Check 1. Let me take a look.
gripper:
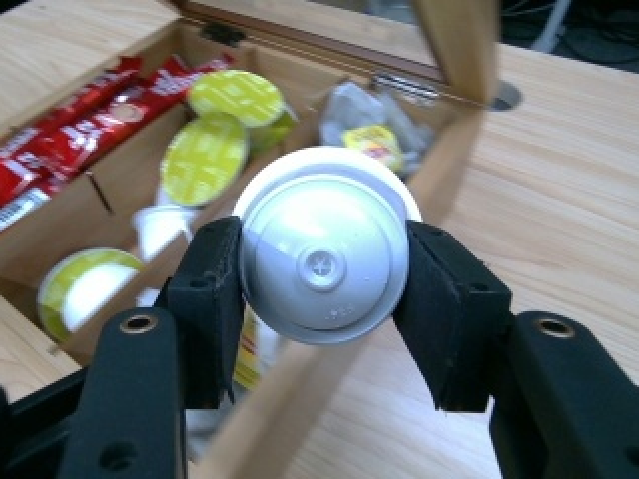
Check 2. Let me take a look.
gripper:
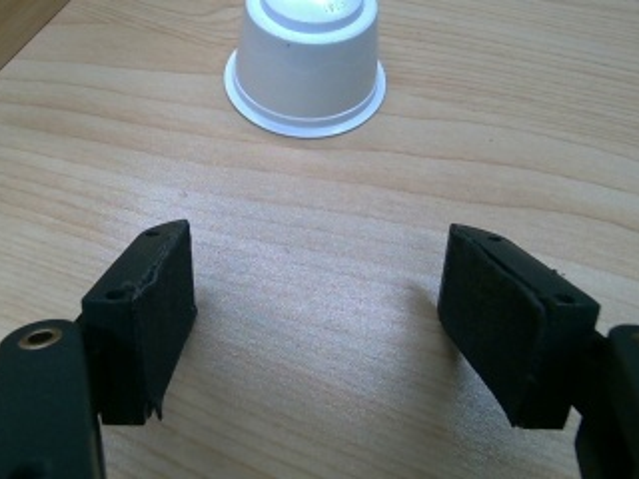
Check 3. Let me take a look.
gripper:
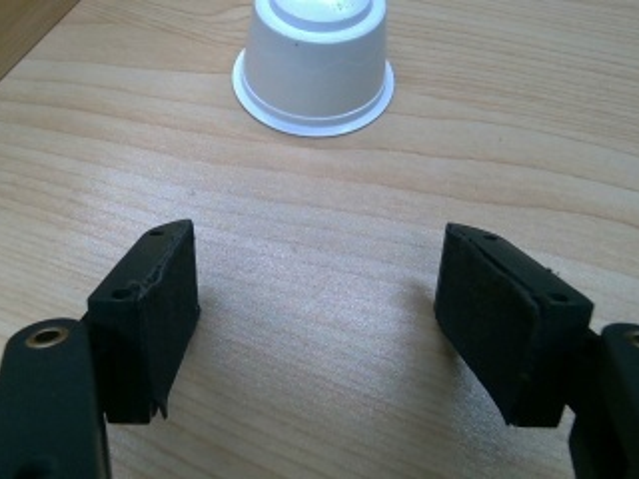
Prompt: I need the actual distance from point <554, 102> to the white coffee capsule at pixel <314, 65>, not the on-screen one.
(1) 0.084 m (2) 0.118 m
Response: 1

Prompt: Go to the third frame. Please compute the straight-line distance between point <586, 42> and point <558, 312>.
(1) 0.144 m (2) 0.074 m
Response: 1

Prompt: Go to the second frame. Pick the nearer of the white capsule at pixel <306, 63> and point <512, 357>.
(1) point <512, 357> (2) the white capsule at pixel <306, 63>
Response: 1

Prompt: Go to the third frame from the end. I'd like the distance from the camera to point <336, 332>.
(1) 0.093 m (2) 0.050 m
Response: 1

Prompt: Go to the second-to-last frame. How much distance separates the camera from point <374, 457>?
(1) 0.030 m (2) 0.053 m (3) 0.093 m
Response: 3

